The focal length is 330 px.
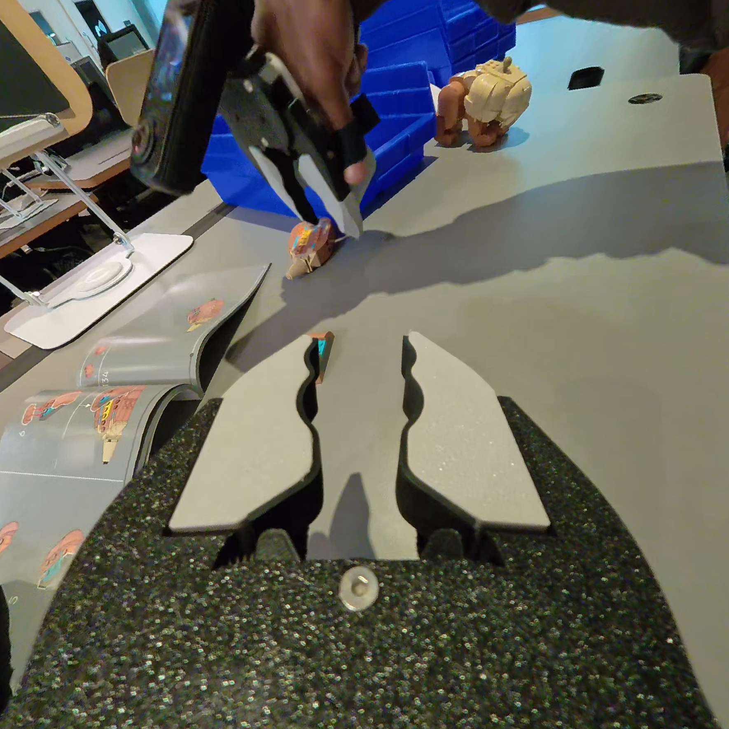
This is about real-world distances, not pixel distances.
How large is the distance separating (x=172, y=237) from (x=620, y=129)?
0.596 metres

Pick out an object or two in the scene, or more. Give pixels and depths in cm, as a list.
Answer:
- grey table (566, 351): 21.5 cm

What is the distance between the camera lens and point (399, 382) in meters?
0.229

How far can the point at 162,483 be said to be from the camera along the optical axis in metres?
0.070

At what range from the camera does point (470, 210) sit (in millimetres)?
351

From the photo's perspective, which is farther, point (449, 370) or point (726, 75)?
point (726, 75)

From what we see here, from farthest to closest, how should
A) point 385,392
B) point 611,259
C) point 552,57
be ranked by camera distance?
1. point 552,57
2. point 611,259
3. point 385,392

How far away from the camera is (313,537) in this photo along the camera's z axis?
177 millimetres

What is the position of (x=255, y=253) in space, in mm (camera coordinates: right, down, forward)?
(-133, -135, 402)

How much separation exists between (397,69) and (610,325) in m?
0.401

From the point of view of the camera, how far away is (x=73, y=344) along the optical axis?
363 mm

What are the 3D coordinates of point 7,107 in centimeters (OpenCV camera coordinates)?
(-40.2, -28.9, 36.8)

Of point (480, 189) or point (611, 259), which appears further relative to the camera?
point (480, 189)

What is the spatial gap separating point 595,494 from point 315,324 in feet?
0.813

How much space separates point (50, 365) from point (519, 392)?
0.447 m

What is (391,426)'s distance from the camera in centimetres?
20.9

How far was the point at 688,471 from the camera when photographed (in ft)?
0.518

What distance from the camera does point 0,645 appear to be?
0.174 m
